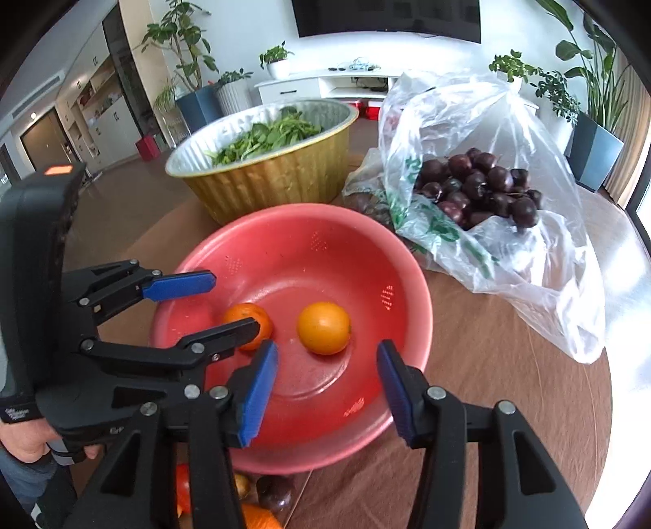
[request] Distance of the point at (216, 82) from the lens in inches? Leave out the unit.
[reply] 58.0
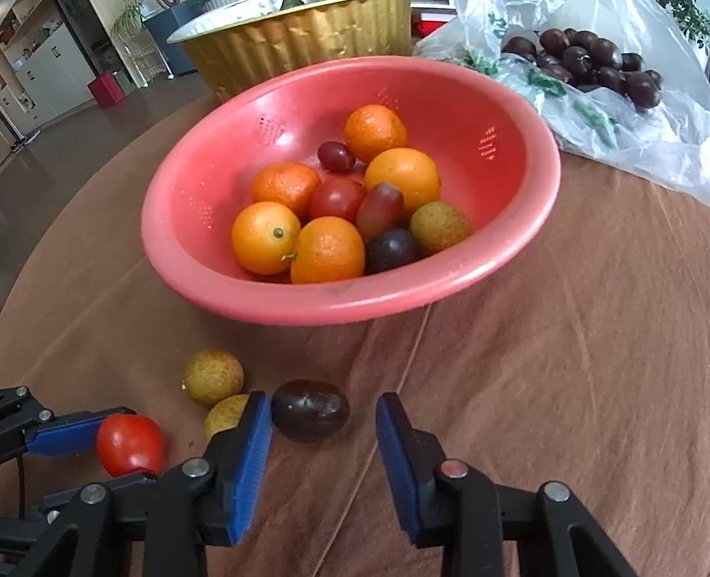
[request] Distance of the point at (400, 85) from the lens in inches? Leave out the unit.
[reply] 7.8
